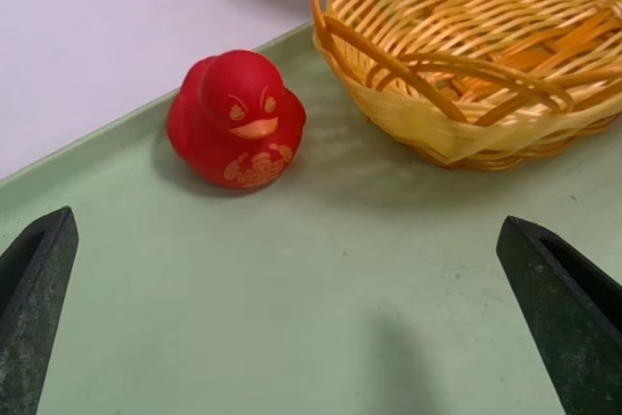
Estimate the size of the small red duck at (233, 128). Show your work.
Actual span ≈ 4.2 cm
Edges: (208, 179), (268, 60)
Span in the image = sqrt((268 - 208)^2 + (179 - 60)^2) = 133 px
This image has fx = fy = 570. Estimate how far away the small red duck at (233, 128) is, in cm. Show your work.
Distance = focal length * actual span / span in the image = 570 * 4.2 / 133 = 18.0 cm
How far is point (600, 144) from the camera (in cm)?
19.9
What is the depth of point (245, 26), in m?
0.26
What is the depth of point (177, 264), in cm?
17.9
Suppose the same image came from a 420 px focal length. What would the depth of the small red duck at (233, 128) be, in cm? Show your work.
Distance = focal length * actual span / span in the image = 420 * 4.2 / 133 = 13.3 cm
